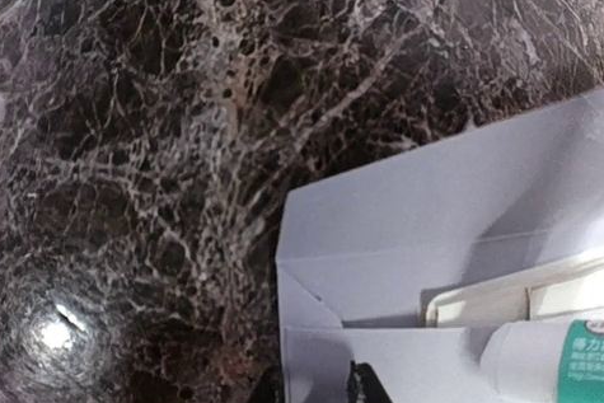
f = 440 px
Tool tip moves 2 centimeters along its heading. Still short of the envelope seen at (x=529, y=191) afterwards? Answer yes or no.

Yes

How much left-right adjustment before the fingers are lined up with the white-and-green glue tube? Use cm.

6 centimeters to the right

The envelope seen at (x=529, y=191): lateral and vertical shift needed to align the TCP? Use cm.

6 centimeters to the right, 3 centimeters up

